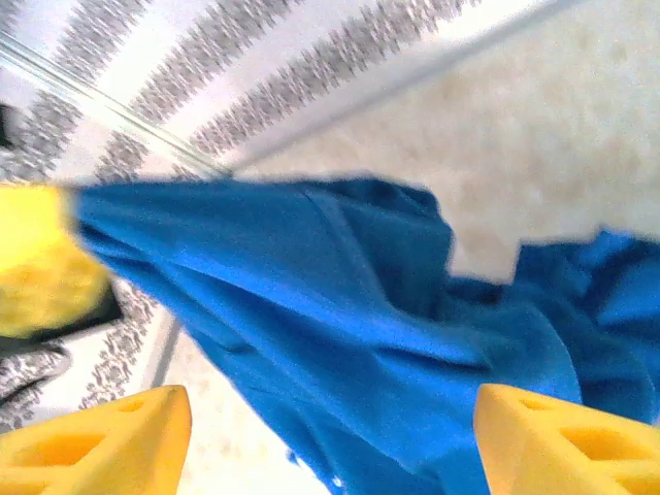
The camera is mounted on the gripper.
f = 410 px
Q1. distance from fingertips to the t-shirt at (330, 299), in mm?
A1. 41 mm

